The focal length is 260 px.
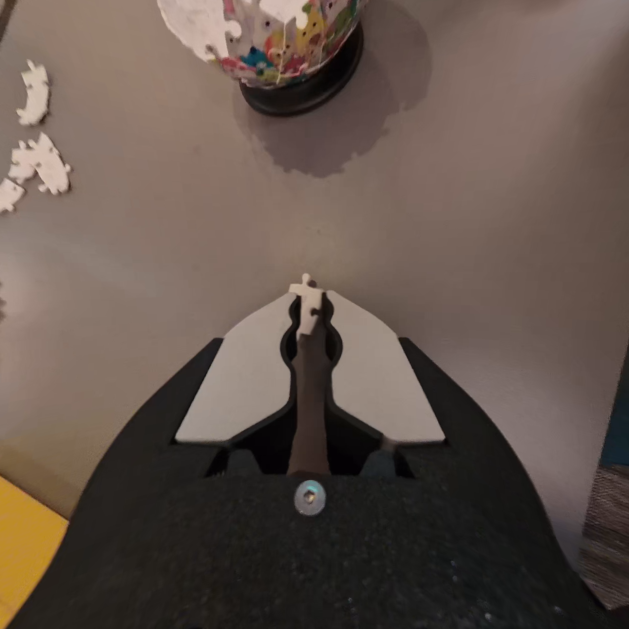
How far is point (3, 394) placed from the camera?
0.713ft

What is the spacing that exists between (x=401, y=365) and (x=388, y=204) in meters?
0.113

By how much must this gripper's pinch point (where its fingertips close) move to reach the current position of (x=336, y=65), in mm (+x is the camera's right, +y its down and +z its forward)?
(15, -152, 28)

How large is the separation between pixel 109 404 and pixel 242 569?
0.204m

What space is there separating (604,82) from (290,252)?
7.43 inches

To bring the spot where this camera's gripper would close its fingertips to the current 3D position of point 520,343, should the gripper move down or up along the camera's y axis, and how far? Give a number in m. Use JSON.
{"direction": "down", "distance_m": 0.024}

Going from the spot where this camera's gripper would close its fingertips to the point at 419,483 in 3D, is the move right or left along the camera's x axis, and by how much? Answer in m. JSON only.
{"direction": "right", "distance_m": 0.022}

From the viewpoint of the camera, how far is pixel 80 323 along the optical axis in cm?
20.7

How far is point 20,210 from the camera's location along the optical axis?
242 mm

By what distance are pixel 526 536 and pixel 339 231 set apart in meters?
0.150

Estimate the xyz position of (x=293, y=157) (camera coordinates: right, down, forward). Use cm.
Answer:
(-1.4, -10.7, 17.9)

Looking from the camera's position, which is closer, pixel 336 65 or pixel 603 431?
pixel 603 431

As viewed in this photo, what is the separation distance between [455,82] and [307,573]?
9.05 inches

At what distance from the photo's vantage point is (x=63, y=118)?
0.244 meters

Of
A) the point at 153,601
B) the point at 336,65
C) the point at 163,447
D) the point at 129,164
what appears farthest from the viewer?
the point at 129,164

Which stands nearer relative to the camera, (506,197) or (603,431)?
(603,431)

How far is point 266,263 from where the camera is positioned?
0.571ft

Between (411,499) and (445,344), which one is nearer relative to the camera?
(411,499)

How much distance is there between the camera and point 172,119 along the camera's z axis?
211mm

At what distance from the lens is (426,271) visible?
14.9cm

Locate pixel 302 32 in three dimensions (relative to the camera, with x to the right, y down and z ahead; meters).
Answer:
(-0.006, -0.130, 0.122)

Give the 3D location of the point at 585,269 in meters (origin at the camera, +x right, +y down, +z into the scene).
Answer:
(0.134, -0.022, 0.130)

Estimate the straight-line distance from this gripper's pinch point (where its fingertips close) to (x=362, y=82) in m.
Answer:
0.150

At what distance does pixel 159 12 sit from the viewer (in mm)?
230

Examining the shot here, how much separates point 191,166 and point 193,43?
6.9 cm

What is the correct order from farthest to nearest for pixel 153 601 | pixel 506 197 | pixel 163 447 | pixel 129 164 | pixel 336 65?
pixel 129 164, pixel 336 65, pixel 506 197, pixel 163 447, pixel 153 601

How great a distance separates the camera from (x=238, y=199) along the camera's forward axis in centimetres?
18.6
